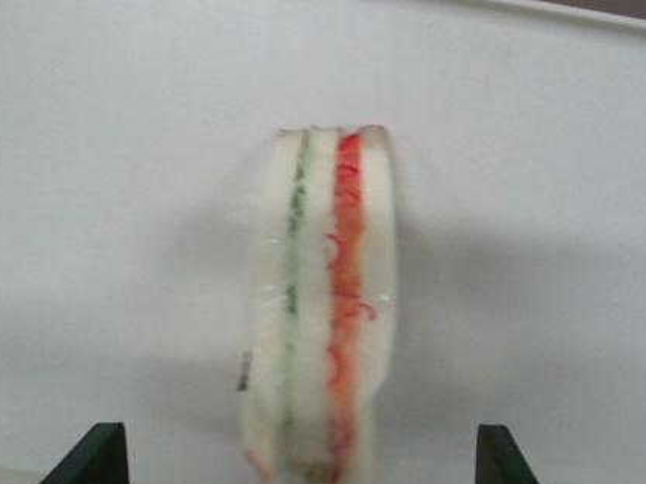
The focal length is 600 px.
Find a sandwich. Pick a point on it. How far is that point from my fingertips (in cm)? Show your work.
Where the fingertips would meet: pixel (306, 433), depth ≈ 16.3 cm
Sandwich: pixel (318, 312), depth ≈ 21.0 cm
Ahead = object depth - fingertip depth = 21.0 - 16.3 = 4.7 cm
Right of the fingertips ≈ 0.1 cm
Down from the fingertips ≈ -2.8 cm
Distance = √(ahead² + right² + down²) = √(4.7² + 0.1² + (-2.8)²) = 5.5 cm
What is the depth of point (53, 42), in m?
0.245
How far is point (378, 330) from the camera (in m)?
0.211
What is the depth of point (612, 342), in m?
0.280
